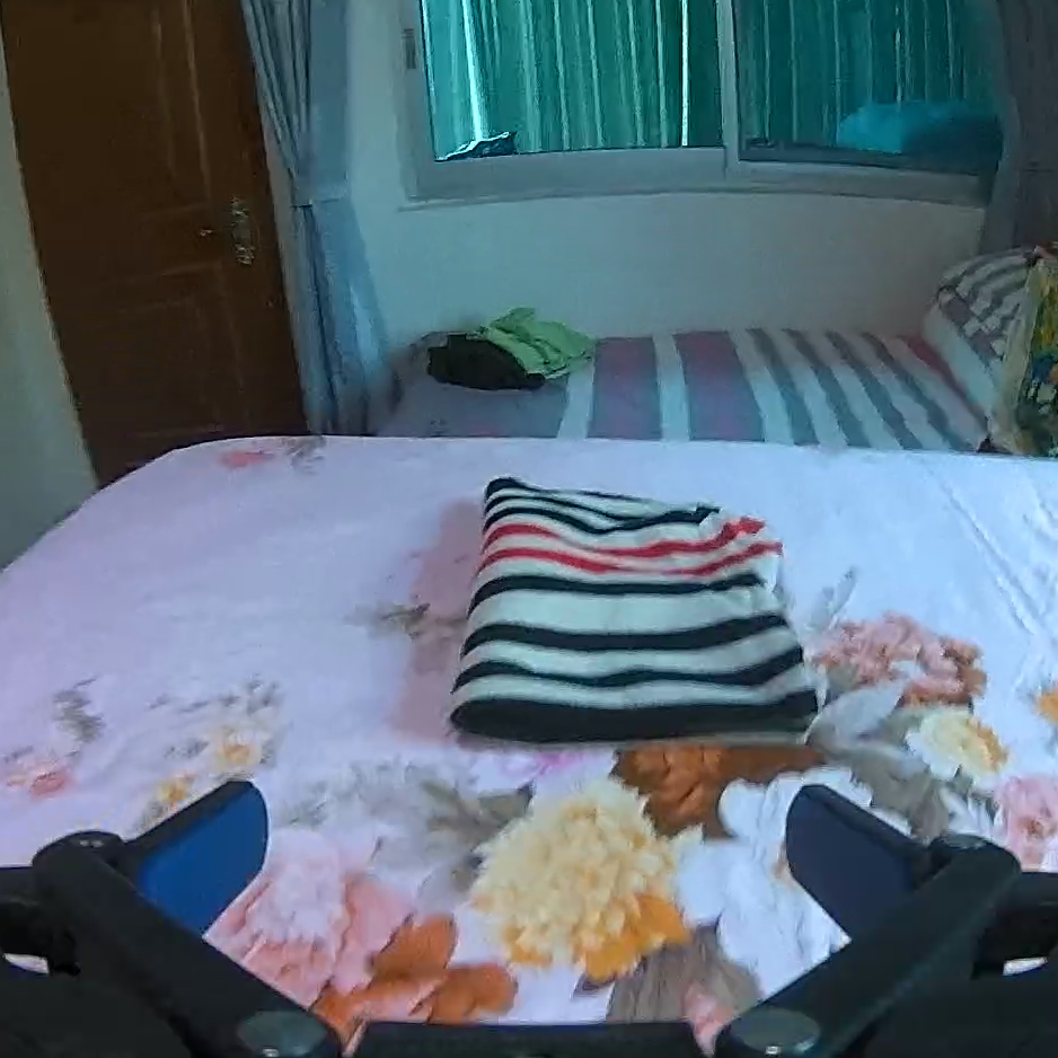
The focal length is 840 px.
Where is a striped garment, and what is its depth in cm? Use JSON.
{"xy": [617, 616], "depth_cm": 53.1}
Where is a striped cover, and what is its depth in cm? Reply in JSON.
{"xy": [779, 387], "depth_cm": 170.5}
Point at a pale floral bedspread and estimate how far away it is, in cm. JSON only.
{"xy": [1031, 642], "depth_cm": 53.7}
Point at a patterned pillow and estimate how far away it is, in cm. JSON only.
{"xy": [975, 311], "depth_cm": 163.3}
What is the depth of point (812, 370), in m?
1.78
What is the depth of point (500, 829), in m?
0.43
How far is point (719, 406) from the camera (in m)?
1.65
